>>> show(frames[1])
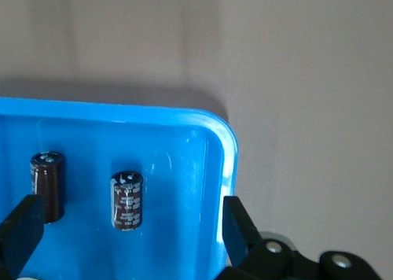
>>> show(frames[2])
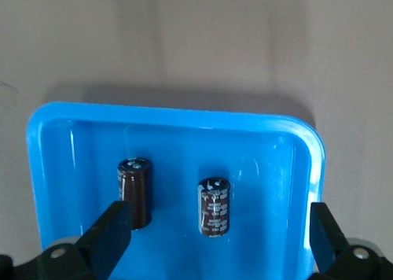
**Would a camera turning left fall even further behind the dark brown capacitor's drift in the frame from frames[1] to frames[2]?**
Yes.

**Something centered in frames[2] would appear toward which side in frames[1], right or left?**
Left.

